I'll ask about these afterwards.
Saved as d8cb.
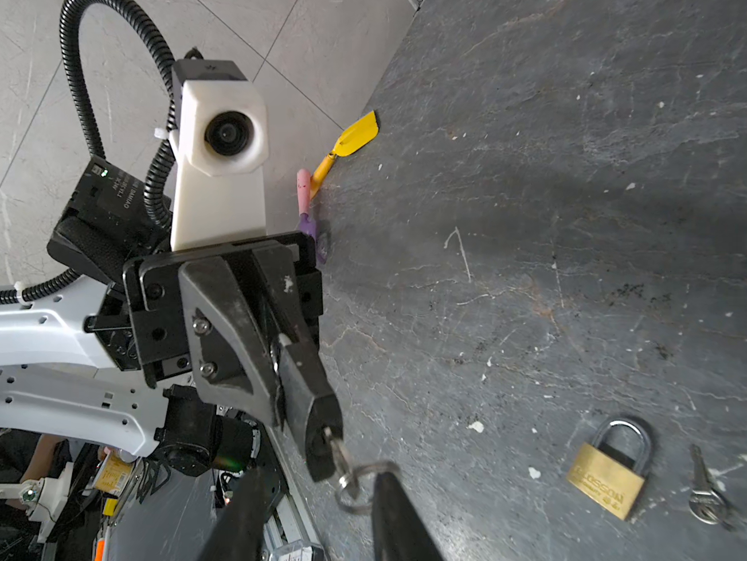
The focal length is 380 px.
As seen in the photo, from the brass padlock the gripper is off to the left.
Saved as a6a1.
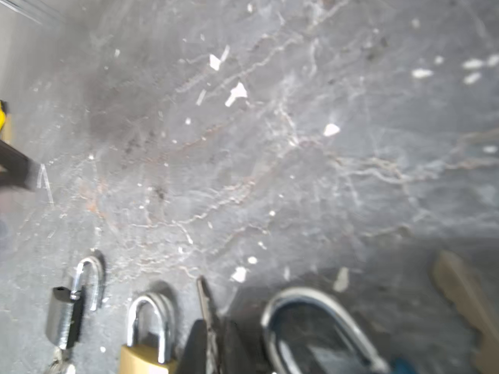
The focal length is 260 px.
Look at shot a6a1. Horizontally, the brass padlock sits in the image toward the left.
